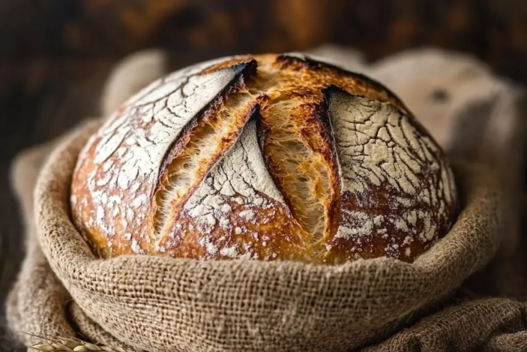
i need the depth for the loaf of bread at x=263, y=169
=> That's 514 mm.
